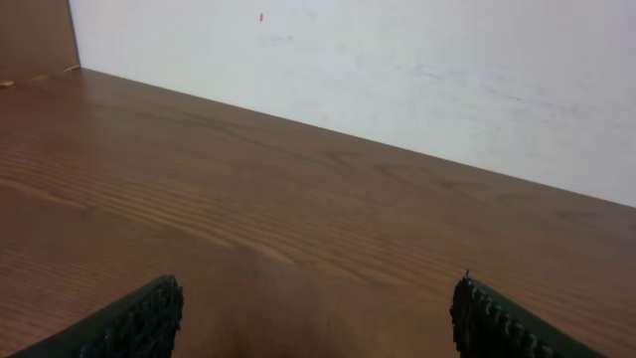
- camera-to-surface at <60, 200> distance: 32.9 cm
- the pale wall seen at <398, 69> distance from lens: 55.3 cm
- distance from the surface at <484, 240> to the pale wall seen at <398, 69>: 31.0 cm
